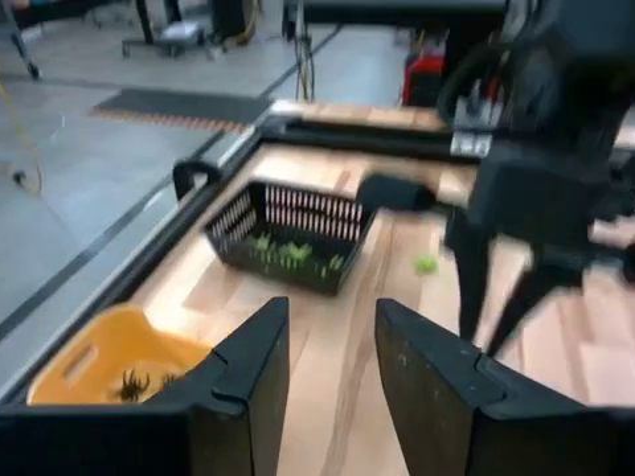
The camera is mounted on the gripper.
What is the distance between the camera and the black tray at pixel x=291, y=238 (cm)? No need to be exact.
48 centimetres
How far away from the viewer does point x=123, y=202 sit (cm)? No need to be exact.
208 centimetres
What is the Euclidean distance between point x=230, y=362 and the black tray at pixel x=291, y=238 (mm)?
413 millimetres
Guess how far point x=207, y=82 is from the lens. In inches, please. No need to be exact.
132 inches
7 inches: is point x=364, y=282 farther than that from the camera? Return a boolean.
true
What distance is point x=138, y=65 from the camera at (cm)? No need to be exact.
378 centimetres
